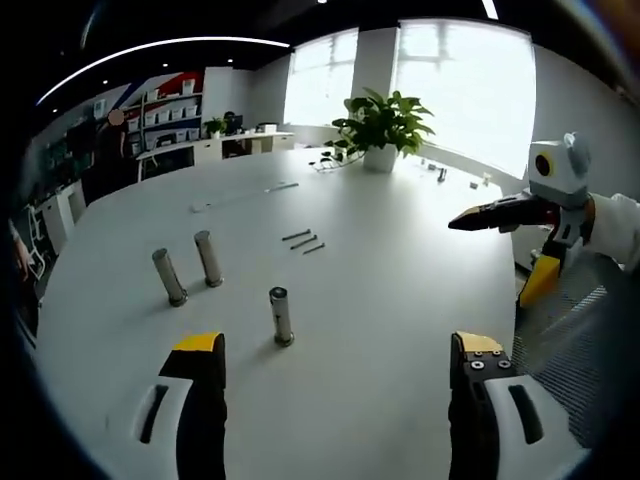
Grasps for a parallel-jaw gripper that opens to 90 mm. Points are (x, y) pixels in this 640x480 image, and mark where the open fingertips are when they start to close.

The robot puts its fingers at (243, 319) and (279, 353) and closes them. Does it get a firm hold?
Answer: No

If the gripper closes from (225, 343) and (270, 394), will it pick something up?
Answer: No

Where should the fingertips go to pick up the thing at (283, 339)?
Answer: [[260, 320], [302, 316]]

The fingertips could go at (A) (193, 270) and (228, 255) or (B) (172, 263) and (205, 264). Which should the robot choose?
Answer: A

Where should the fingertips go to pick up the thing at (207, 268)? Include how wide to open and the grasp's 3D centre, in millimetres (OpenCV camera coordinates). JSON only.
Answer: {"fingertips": [[191, 263], [224, 253]], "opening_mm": 42, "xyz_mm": [-140, 16, 208]}

